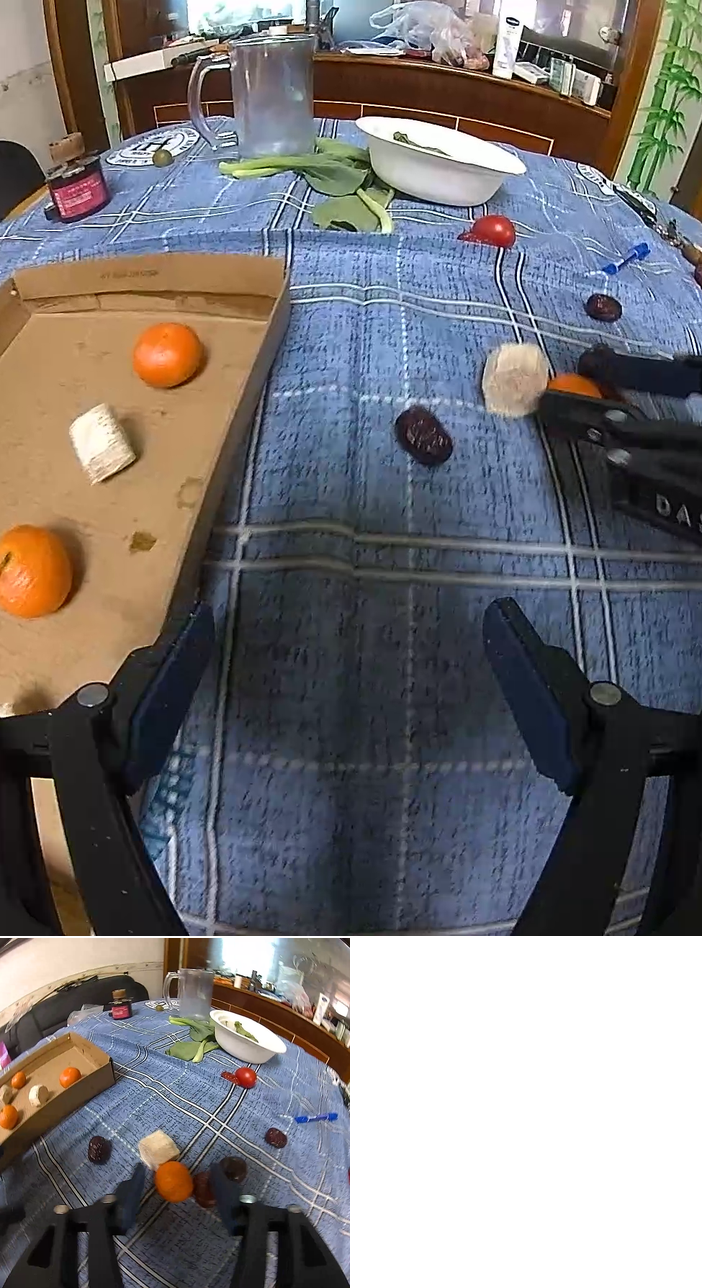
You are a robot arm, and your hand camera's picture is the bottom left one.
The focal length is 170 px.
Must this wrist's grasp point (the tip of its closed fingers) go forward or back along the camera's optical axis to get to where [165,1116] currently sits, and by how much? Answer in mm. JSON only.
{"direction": "forward", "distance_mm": 52}

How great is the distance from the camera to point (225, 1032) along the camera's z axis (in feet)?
0.77

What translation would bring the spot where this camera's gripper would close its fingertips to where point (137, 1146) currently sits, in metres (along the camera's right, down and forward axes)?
(-0.038, -0.013, 0.027)

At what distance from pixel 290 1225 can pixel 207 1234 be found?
8.1 centimetres

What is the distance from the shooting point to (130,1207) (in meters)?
0.07

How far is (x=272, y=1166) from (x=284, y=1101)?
0.11m

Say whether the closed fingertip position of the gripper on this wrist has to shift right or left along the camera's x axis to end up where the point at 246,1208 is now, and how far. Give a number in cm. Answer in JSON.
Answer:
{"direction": "right", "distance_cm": 3.2}

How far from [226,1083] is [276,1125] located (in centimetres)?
8.2

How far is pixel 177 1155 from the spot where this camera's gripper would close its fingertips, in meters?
0.01

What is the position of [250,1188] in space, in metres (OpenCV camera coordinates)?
(0.071, 0.069, 0.131)

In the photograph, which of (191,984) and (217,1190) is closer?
(217,1190)

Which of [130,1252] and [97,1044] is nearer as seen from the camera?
[130,1252]

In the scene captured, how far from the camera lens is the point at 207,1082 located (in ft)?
0.70

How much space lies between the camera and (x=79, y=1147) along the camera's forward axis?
149mm

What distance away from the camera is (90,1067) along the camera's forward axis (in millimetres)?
236

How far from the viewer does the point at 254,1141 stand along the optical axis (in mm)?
165

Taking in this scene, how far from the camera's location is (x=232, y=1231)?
59 millimetres

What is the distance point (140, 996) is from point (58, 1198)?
145.0 centimetres

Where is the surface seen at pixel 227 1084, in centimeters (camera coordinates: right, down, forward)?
(6.7, -3.6, 20.1)

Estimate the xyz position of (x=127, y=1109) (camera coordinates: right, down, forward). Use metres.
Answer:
(-0.054, -0.005, 0.183)

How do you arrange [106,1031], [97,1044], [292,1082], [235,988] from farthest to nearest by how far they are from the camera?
[235,988] > [106,1031] > [97,1044] > [292,1082]

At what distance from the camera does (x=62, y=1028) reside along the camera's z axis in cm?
36.3

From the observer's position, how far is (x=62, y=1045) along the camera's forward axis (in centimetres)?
27.3

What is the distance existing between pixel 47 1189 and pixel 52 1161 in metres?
0.03

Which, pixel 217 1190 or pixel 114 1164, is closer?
pixel 217 1190

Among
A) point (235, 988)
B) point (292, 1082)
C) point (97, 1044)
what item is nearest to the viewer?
point (292, 1082)

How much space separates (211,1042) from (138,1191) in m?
0.29
